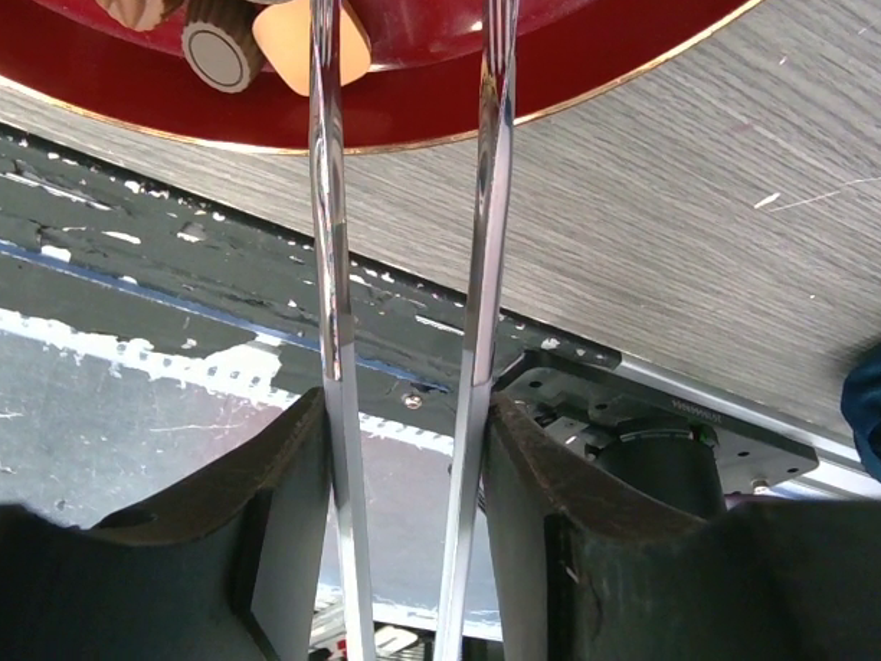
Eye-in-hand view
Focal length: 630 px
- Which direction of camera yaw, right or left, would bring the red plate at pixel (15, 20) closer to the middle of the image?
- Left
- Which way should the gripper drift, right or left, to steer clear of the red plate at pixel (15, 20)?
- Right
